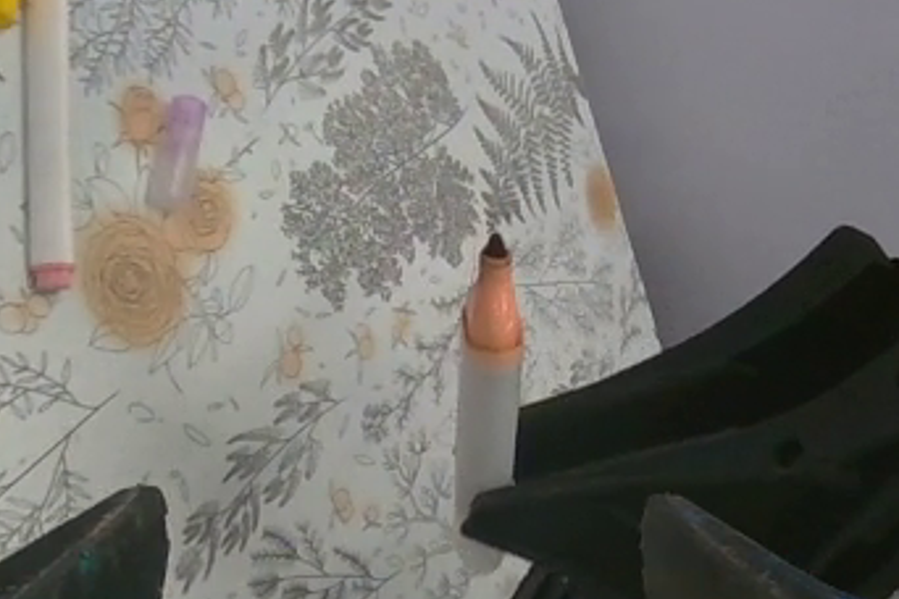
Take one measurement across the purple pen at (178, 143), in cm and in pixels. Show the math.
Actual size ≈ 4.0 cm
Edge pixels: (168, 207), (186, 96)
Size in the image = √((186 - 168)² + (207 - 96)²) = 112 px
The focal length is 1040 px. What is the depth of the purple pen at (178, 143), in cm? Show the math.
Depth = focal length × actual size / size in the image = 1040 × 4.0 / 112 = 37.1 cm
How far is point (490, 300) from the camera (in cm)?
22.7
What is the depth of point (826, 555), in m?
0.246
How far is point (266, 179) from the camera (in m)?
0.393
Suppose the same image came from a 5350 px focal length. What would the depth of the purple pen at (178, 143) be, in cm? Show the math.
Depth = focal length × actual size / size in the image = 5350 × 4.0 / 112 = 191.1 cm
